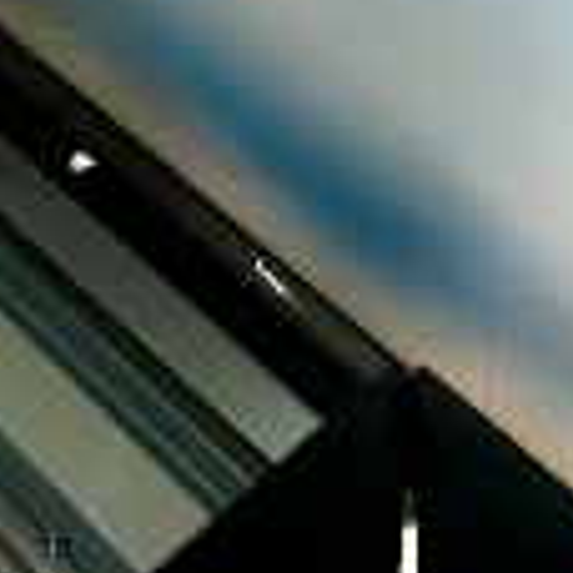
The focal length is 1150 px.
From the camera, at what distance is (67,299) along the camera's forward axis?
35.9cm

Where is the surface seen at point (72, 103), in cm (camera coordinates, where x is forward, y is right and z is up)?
(34.9, -6.5, 5.6)

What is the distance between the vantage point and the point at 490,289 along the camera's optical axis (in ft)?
1.005

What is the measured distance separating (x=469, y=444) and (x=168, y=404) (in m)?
0.217

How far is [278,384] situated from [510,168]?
0.089 meters

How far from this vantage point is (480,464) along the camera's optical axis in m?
0.131

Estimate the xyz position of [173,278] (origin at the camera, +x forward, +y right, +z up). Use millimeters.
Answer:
(341, -34, 2)

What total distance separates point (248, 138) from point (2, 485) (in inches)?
5.53

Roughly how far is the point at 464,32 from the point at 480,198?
0.043 metres

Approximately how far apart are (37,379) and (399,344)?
0.400 feet

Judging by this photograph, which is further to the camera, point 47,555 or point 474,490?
point 47,555

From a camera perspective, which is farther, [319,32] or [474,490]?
[319,32]

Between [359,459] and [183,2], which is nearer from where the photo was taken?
[359,459]

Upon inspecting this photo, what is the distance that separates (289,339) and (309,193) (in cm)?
4.2

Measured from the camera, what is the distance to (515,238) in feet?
0.990

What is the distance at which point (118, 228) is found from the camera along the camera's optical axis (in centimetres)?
34.7

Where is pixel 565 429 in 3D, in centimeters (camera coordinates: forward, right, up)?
(30.4, 7.3, -3.7)

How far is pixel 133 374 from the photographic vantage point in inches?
13.81

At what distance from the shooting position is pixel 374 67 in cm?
31.0

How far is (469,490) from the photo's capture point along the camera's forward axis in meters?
0.125

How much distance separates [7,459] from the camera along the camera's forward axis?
0.373m
